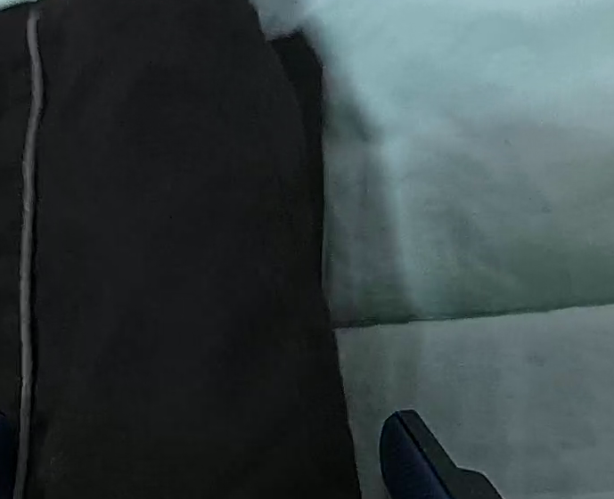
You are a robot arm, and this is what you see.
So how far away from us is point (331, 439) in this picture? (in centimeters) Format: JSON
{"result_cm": 10.4}
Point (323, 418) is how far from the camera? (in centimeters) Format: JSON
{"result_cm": 10.5}
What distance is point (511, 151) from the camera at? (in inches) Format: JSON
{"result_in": 5.0}
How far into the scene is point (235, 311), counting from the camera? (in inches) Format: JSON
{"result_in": 4.2}
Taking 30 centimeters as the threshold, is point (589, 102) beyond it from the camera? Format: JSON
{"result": false}
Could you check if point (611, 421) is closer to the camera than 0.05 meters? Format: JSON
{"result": false}
